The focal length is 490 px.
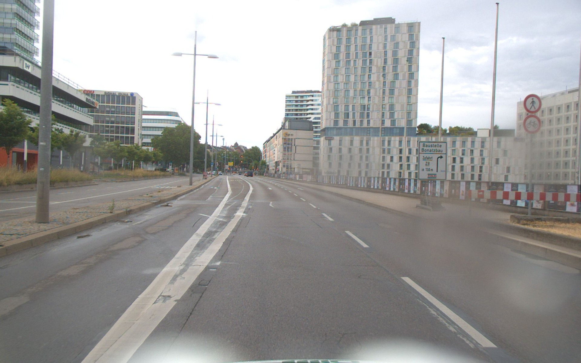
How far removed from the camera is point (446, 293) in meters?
6.29

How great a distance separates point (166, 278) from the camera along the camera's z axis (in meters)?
7.01

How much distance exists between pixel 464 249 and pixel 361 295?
474 centimetres

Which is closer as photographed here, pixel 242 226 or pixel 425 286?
pixel 425 286

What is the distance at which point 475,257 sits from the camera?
9135mm

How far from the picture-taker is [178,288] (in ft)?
21.3

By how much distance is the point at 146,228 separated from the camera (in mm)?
13310

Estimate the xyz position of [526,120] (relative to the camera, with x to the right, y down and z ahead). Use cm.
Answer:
(716, -172, 1514)

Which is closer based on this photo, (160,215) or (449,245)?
(449,245)

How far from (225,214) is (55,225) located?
21.6 feet

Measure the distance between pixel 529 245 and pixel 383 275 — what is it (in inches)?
174

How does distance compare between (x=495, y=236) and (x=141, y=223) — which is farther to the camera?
(x=141, y=223)

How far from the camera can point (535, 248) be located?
991cm

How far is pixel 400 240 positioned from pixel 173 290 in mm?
6446

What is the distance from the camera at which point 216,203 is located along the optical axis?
76.4 feet

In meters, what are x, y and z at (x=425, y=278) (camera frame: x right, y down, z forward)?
(1.92, 1.41, 7.24)

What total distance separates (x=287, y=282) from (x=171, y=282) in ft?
5.27

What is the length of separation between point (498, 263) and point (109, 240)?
7.95 meters

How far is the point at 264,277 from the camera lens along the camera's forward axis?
284 inches

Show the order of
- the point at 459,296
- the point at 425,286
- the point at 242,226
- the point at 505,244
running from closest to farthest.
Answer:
1. the point at 459,296
2. the point at 425,286
3. the point at 505,244
4. the point at 242,226

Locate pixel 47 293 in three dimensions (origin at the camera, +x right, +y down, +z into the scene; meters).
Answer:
(-3.06, 1.36, 6.03)

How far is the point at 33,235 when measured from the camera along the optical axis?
397 inches

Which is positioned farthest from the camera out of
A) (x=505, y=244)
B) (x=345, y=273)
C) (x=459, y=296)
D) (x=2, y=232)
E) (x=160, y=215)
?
(x=160, y=215)
